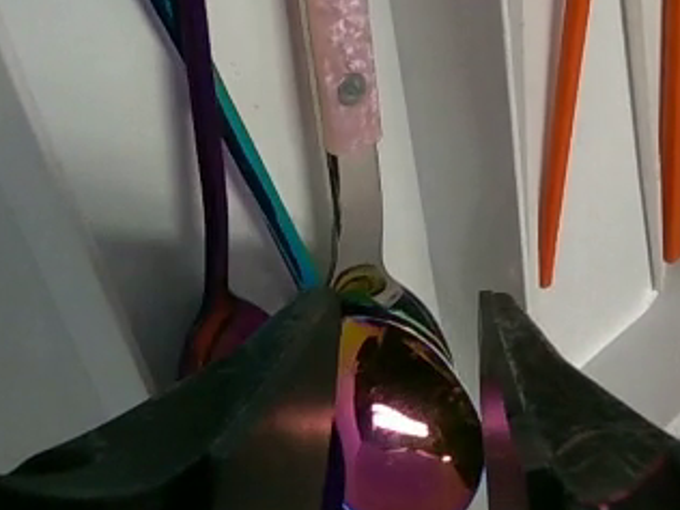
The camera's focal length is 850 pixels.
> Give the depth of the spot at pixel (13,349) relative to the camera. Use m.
Around 0.147 metres
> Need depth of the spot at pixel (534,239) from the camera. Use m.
Around 0.227 metres
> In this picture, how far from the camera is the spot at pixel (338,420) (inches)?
Around 6.9 inches
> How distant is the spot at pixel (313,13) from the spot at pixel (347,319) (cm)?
Around 6.4 centimetres
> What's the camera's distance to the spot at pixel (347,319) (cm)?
Around 18.1 centimetres
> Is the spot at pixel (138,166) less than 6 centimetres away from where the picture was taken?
No
